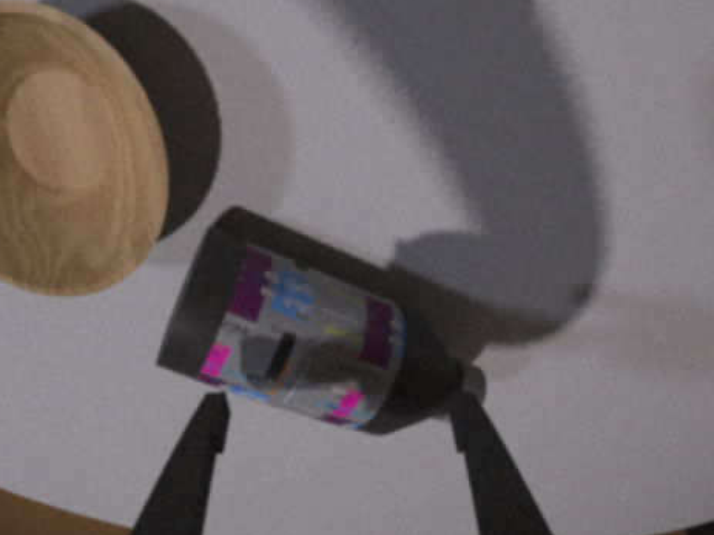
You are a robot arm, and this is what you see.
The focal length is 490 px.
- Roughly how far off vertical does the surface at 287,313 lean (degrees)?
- Approximately 34 deg
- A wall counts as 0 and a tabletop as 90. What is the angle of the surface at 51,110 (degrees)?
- Approximately 90 deg
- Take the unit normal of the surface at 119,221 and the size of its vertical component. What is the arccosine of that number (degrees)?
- Approximately 49 deg
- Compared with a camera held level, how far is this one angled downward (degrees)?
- Approximately 54 deg
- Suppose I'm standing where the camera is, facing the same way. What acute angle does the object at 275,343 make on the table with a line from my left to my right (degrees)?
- Approximately 30 deg
